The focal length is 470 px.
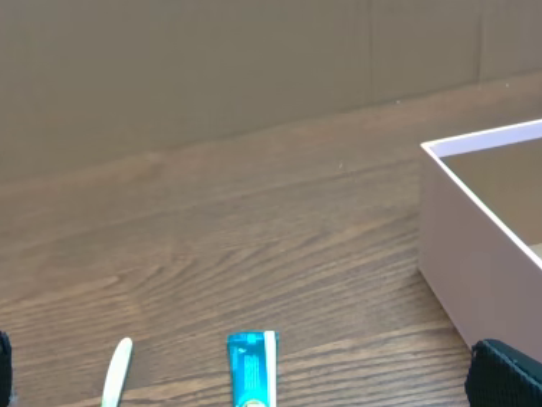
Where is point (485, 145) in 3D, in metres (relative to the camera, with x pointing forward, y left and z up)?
(0.304, -0.136, 0.037)

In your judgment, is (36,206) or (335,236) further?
(36,206)

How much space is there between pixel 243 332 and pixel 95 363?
10.5cm

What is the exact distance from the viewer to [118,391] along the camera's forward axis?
29.1 cm

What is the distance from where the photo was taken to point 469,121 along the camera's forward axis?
21.30 inches

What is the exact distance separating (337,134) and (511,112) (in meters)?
0.196

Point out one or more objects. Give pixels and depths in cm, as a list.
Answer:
- toothpaste [252, 391]: 26.7 cm

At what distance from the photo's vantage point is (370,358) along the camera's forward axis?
293mm

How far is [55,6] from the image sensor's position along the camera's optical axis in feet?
1.596

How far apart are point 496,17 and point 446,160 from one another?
0.393 metres

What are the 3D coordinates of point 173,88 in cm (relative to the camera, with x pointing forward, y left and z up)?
(55.9, 11.9, 14.0)

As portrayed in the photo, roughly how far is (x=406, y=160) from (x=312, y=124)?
15.1 cm

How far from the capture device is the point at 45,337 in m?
0.346

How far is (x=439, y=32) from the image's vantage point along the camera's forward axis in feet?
1.926

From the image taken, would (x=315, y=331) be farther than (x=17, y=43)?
No

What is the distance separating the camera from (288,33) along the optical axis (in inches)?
21.72

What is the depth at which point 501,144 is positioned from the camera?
0.305m
